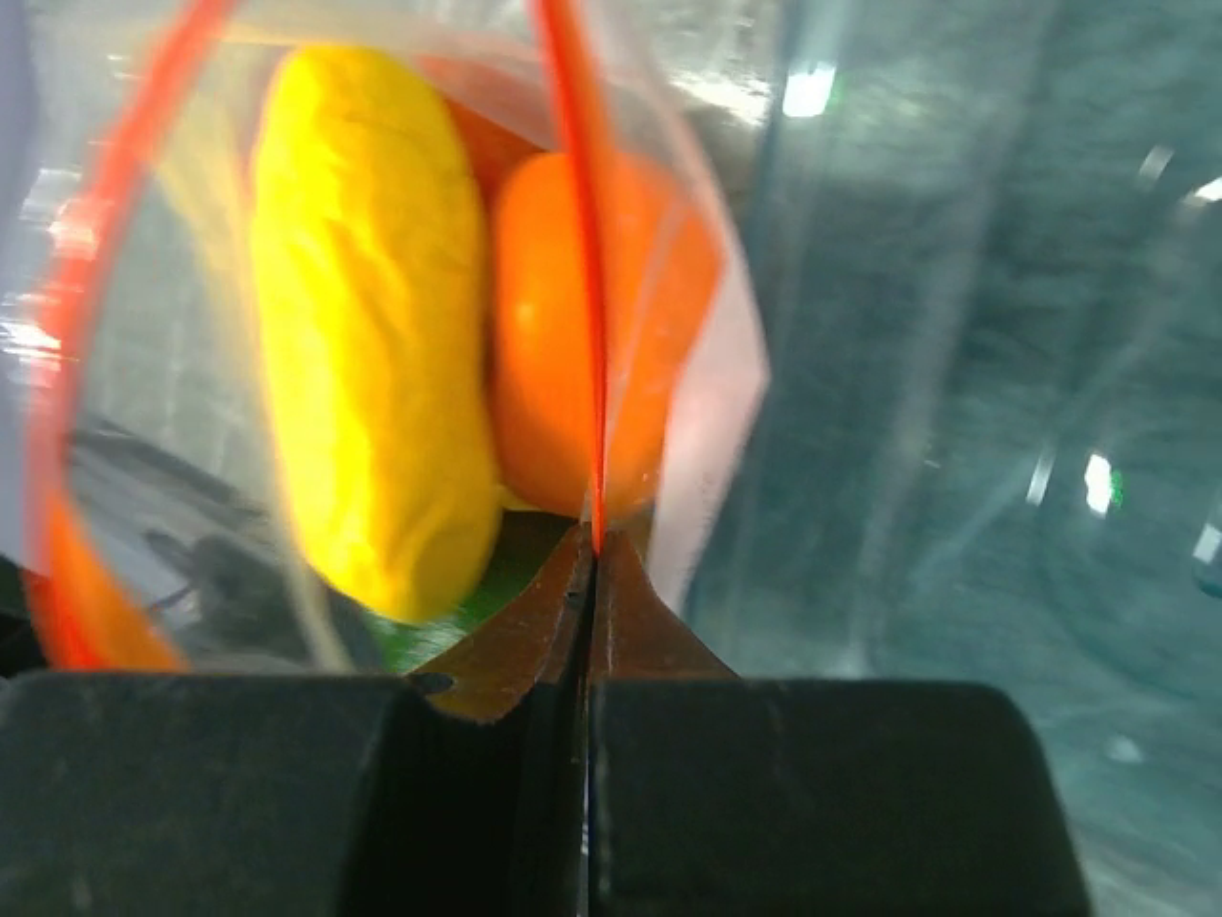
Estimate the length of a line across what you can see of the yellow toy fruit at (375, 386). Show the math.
Physical size ≈ 12.0 cm
Endpoints: (358, 48), (387, 616)
Apparent size = √((387 − 358)² + (616 − 48)²) = 569 px
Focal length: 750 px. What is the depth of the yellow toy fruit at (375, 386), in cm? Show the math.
Depth = focal length × physical size / apparent size = 750 × 12.0 / 569 = 15.8 cm
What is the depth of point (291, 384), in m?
0.148
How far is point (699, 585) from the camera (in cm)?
30.8
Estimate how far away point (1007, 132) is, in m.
0.214
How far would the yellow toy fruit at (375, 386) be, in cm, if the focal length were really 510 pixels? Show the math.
Depth = focal length × physical size / apparent size = 510 × 12.0 / 569 = 10.8 cm
